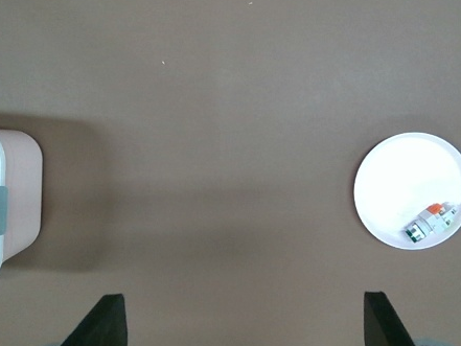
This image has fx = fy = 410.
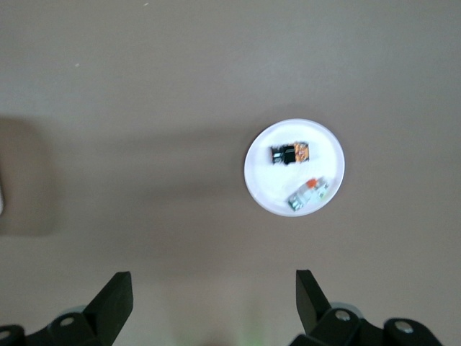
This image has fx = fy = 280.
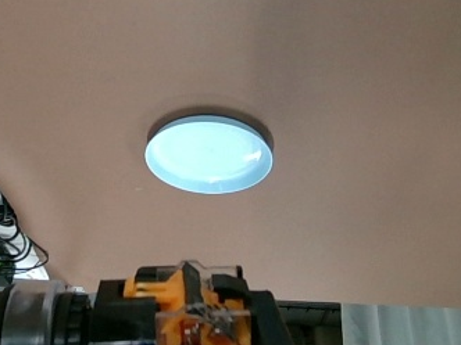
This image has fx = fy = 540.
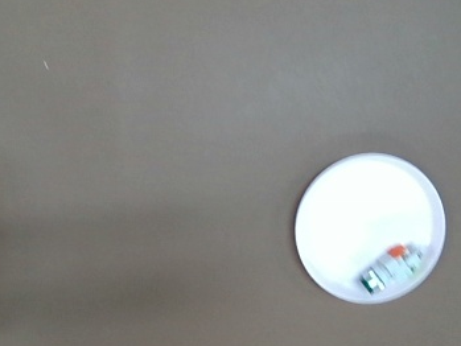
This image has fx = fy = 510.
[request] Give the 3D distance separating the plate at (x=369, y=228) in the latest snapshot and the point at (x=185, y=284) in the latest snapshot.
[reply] Just about 0.242 m.
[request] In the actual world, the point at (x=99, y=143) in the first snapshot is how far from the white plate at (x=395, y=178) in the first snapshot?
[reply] About 0.479 m.
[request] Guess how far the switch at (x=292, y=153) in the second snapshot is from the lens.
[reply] I'd estimate 0.508 m.
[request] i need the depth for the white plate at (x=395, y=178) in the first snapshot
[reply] Depth: 0.617 m.
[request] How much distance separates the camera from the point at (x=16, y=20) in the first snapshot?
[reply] The camera is 0.677 m from the point at (x=16, y=20) in the first snapshot.
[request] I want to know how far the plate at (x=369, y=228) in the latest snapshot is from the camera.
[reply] Roughly 0.643 m from the viewpoint.
